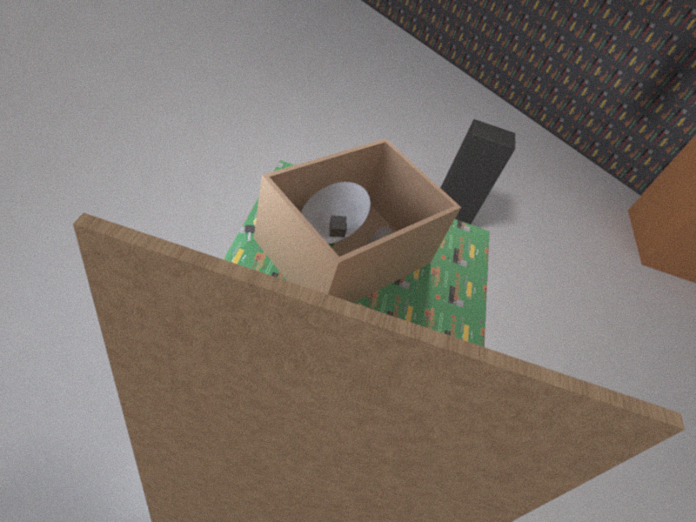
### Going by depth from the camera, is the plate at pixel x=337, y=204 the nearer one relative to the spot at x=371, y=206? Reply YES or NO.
YES

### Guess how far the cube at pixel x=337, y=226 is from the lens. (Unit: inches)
44.6 inches

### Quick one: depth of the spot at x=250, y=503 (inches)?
44.5 inches

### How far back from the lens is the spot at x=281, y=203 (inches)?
44.2 inches

